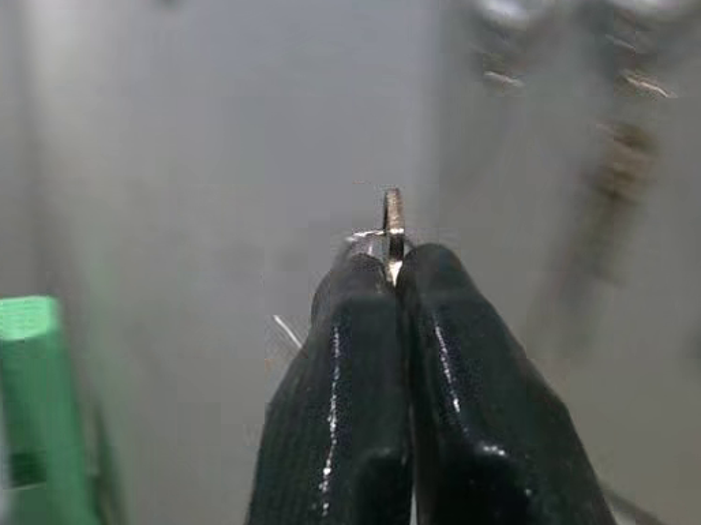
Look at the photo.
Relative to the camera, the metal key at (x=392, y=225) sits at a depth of 10.8 cm.
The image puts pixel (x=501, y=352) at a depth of 6.7 cm.
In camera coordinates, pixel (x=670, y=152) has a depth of 18.4 cm.
